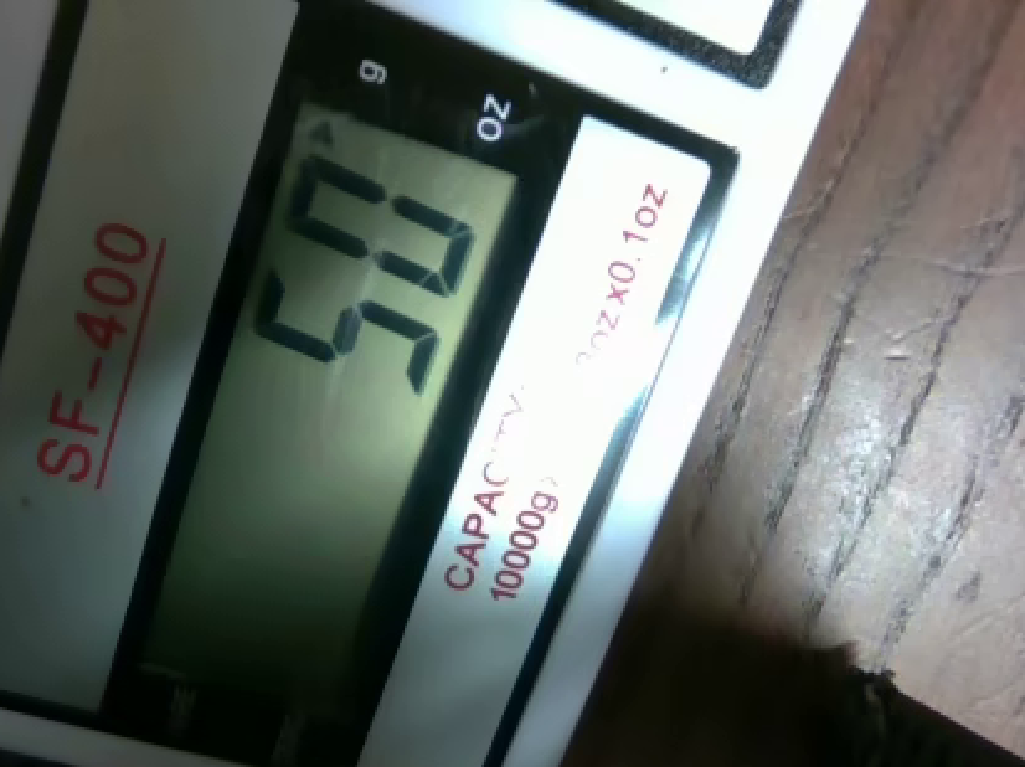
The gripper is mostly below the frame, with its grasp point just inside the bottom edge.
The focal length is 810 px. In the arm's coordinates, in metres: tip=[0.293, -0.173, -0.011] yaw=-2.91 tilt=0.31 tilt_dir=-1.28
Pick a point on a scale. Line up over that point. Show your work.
Scale: pixel (199, 309)
Where the gripper would land: (440, 733)
Offset right in the picture ≈ -0.021 m
Offset up in the picture ≈ 0.049 m
Picture right, in the arm's axes = (cos(yaw), sin(yaw)) = (cos(-2.91), sin(-2.91)) = (-0.973, -0.230)
Picture up, in the arm's axes = (-sin(yaw), cos(yaw)) = (0.230, -0.973)
Move = offset right · picture right + offset up · picture up = -0.021 · (-0.973, -0.230) + 0.049 · (0.230, -0.973) = (0.032, -0.043) m
New position = tip + move = (0.293, -0.173) + (0.032, -0.043) = (0.325, -0.216) m
Length of the move = √(0.032² + (-0.043)²) = 0.054 m
Lined up already (within 0.02 m)? 0.054 ≥ 0.02, so no
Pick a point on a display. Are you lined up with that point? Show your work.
Display: pixel (385, 214)
Where the gripper would land: (440, 733)
Offset right in the picture ≈ -0.005 m
Offset up in the picture ≈ 0.058 m
Picture right, in the arm's axes = (cos(yaw), sin(yaw)) = (cos(-2.91), sin(-2.91)) = (-0.973, -0.230)
Picture up, in the arm's axes = (-sin(yaw), cos(yaw)) = (0.230, -0.973)
Move = offset right · picture right + offset up · picture up = -0.005 · (-0.973, -0.230) + 0.058 · (0.230, -0.973) = (0.018, -0.055) m
New position = tip + move = (0.293, -0.173) + (0.018, -0.055) = (0.311, -0.228) m
Length of the move = √(0.018² + (-0.055)²) = 0.058 m
Lined up (within 0.02 m)? 0.058 ≥ 0.02, so no
